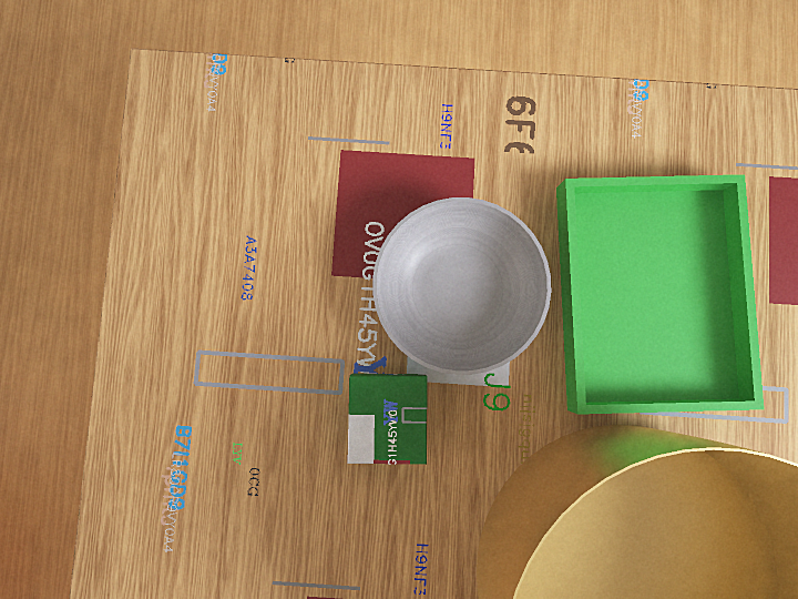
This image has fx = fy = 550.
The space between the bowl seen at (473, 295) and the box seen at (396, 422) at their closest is 6 mm.
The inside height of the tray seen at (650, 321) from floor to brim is 19 mm.
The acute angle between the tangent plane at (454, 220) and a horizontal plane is 48°.
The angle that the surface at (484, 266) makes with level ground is 0°.
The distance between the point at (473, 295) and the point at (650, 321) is 144 mm.
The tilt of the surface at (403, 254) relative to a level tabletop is 44°.
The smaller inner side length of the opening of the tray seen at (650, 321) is 129 mm.
